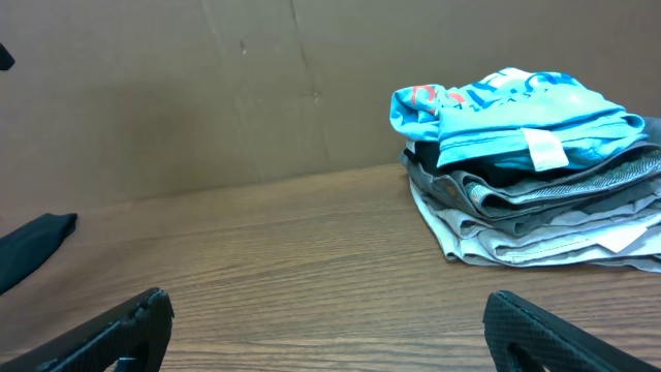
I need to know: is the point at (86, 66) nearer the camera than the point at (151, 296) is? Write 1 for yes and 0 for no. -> 0
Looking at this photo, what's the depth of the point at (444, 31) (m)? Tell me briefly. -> 0.535 m.
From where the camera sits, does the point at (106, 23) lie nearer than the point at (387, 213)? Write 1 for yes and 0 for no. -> 0
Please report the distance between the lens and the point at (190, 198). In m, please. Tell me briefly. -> 0.682 m.
